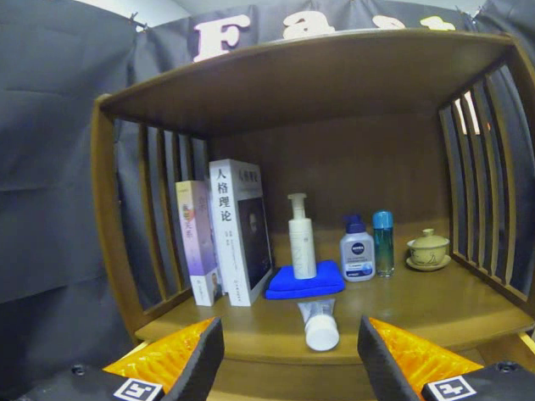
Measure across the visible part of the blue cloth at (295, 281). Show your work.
Real size: about 12.6 cm
Opposite edges: (269, 286), (340, 275)
Size in the image = sqrt((340 - 269)^2 + (286 - 275)^2) = 72 px
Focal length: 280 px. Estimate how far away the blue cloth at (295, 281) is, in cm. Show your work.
Depth = focal length * real size / size in the image = 280 * 12.6 / 72 = 49.0 cm
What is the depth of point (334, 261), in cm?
59.1
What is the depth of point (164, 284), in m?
0.41
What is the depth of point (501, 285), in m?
0.32
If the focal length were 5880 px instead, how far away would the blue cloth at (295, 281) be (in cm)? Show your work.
Depth = focal length * real size / size in the image = 5880 * 12.6 / 72 = 1029.0 cm
